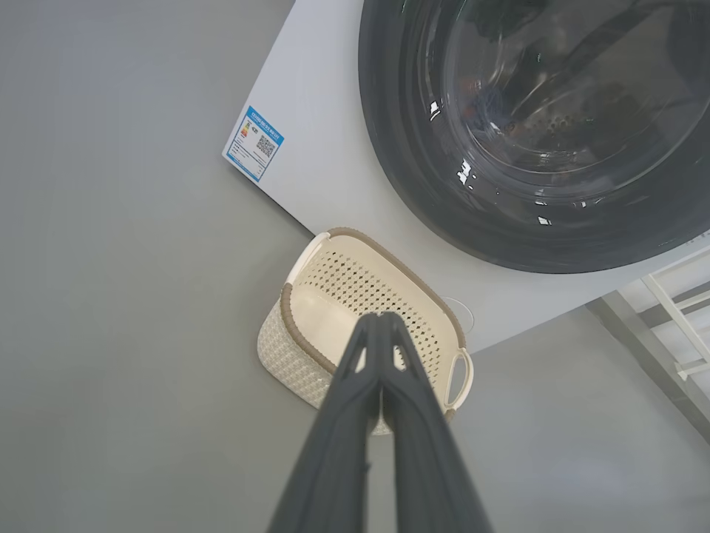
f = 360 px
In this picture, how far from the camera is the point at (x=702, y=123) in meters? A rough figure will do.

Approx. 0.33 m.

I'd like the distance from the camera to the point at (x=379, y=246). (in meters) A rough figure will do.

Approx. 0.54 m.

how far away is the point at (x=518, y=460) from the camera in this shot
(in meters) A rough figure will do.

Approx. 0.67 m.

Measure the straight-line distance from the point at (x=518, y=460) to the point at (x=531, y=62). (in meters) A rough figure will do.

Approx. 0.68 m.

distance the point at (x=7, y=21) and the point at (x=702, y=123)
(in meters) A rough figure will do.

Approx. 0.88 m.

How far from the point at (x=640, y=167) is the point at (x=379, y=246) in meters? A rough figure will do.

Approx. 0.34 m.

